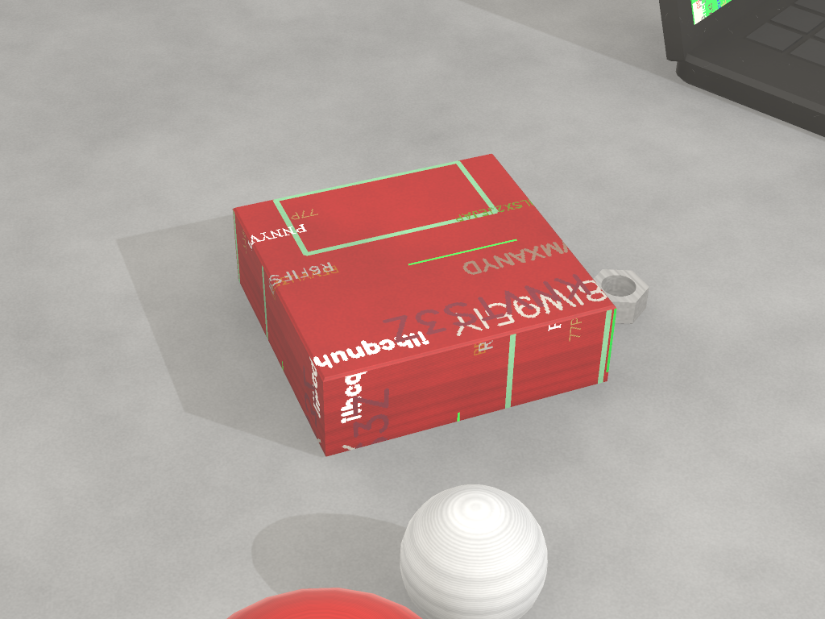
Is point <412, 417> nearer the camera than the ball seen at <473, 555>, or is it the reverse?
ball seen at <473, 555>
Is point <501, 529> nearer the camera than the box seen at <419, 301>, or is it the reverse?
point <501, 529>
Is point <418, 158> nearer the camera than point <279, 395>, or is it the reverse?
point <279, 395>
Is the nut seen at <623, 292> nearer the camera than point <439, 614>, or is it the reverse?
point <439, 614>
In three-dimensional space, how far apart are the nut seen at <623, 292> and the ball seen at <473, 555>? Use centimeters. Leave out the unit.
14.6
